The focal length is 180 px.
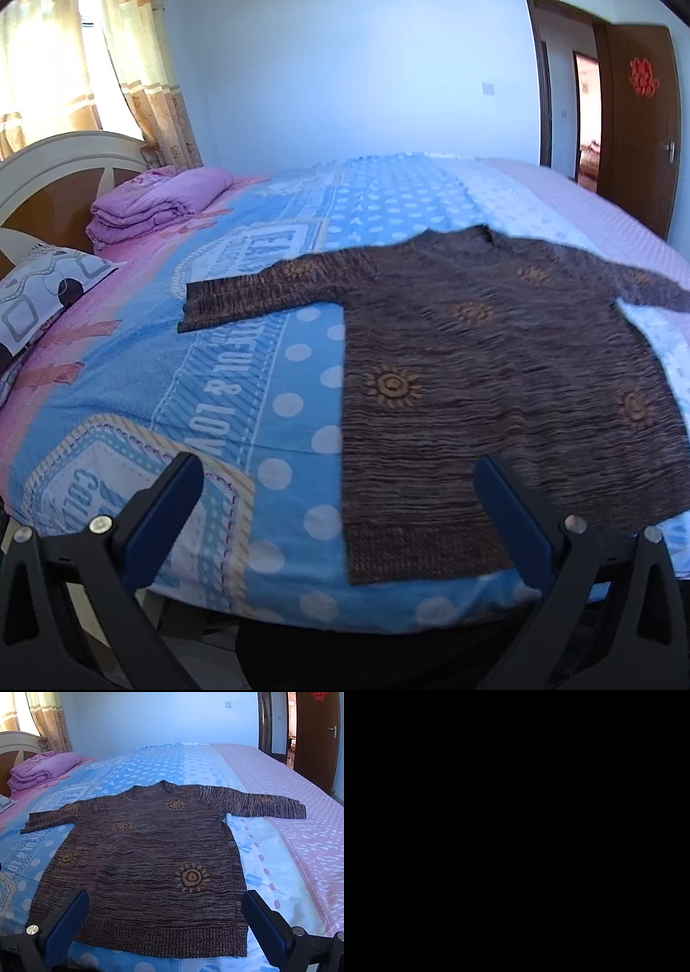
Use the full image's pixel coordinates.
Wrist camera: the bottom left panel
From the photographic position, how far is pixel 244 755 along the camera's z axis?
0.99 m

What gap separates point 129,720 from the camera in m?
2.04

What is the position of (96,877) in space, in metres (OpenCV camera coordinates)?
(-0.129, 0.078, 0.289)

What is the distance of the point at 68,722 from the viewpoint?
1.72 meters

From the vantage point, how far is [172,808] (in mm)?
473

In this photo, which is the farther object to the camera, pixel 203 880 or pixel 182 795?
pixel 182 795

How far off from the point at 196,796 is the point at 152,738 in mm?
2032

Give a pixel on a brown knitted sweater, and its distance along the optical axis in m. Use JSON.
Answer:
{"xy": [151, 859], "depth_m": 0.324}

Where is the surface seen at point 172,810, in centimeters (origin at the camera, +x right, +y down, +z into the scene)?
(0.2, -5.4, 46.4)

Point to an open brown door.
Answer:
(314, 722)

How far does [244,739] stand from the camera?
2.11m

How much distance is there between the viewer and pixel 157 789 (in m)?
0.59

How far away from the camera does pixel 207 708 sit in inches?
75.83

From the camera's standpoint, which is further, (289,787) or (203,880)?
(289,787)

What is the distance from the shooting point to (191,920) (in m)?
0.23

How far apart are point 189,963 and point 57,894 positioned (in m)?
0.25

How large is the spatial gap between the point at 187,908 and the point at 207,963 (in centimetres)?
8.7

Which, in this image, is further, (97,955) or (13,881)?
(13,881)

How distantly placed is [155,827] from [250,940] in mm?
293
